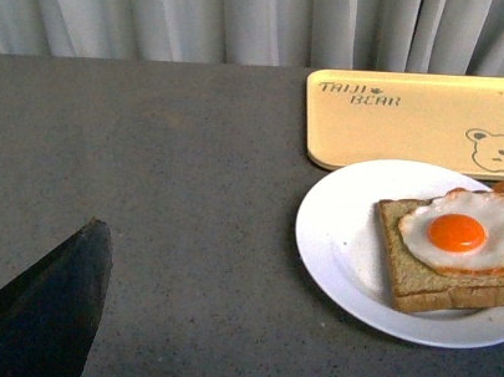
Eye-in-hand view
(1) Left of the end effector or right of it, where's the egg slice at (462,264)?
Solution: right
(2) how much do i slide the jaws over and up or down so they're lined up on the plate at (344,258)
Measure in centimetres. Number only. Use signs: + is right and up.
Solution: +5.9, -22.3
